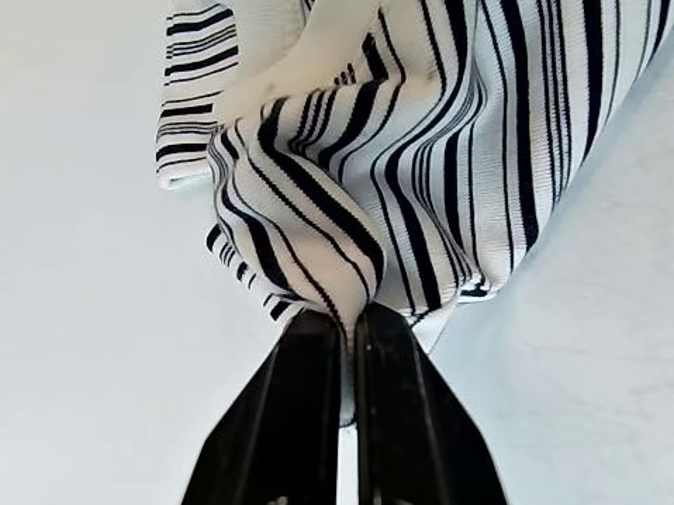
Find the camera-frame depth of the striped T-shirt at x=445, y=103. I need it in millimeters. 104 millimeters
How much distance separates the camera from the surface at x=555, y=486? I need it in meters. 0.105 meters
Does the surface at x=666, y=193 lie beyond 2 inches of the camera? yes
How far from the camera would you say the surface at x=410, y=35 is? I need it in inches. 4.0 inches
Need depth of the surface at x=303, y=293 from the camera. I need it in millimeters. 94 millimeters
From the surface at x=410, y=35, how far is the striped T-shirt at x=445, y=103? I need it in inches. 0.7 inches
